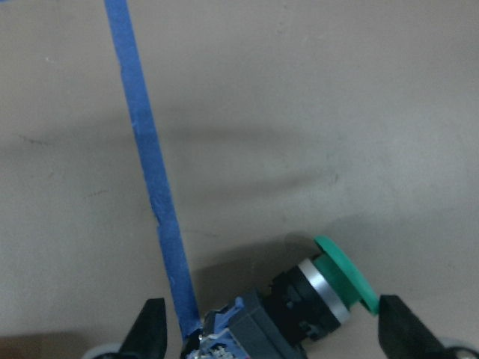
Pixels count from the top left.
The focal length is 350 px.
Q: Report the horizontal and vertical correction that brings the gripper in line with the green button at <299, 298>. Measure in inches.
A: right: 0.5 in and up: 0.4 in
